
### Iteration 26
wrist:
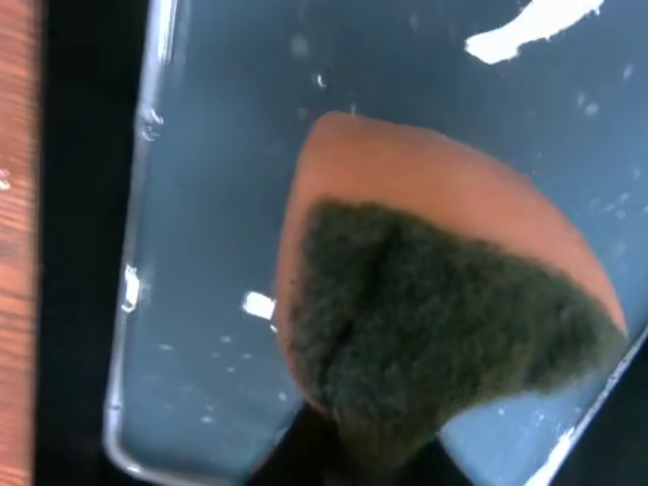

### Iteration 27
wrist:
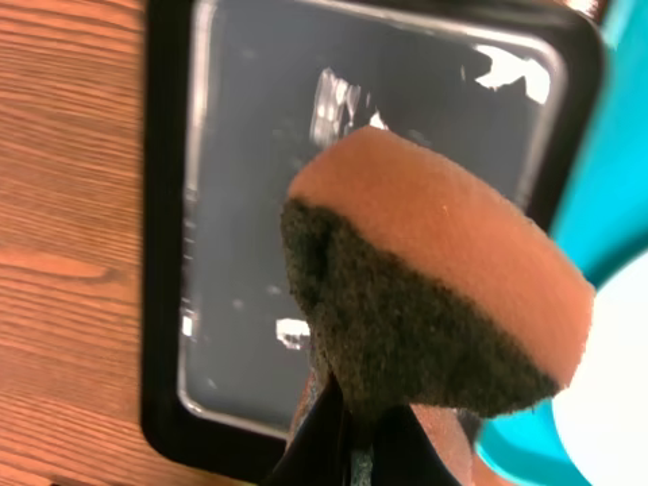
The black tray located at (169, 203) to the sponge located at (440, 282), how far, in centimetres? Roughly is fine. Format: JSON {"estimate_cm": 19}
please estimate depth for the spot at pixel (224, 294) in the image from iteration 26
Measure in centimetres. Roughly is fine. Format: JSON {"estimate_cm": 16}
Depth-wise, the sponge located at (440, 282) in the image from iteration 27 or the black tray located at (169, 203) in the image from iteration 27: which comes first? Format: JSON {"estimate": "sponge"}
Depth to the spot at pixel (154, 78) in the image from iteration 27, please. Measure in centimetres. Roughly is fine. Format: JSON {"estimate_cm": 21}
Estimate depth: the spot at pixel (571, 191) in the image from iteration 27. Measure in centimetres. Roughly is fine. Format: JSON {"estimate_cm": 20}
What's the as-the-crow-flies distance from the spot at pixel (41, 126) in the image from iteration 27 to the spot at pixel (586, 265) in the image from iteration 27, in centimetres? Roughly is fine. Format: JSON {"estimate_cm": 31}
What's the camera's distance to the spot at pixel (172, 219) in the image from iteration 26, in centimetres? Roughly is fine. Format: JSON {"estimate_cm": 15}
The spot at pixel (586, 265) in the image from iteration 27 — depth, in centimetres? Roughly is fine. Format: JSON {"estimate_cm": 21}
